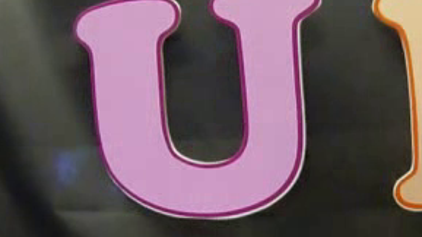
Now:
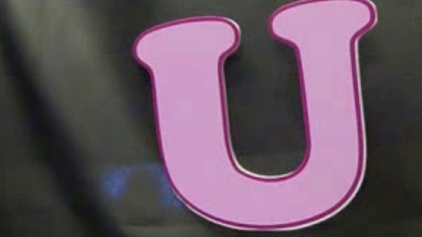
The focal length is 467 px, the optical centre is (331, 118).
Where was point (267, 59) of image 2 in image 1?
[208, 40]
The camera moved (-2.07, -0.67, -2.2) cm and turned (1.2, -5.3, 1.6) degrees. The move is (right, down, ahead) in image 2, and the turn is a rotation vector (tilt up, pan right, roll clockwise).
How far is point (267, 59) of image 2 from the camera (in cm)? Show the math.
In image 1: (208, 40)
Lens distortion: too large to triangulate
Depth ≈ 60.1 cm
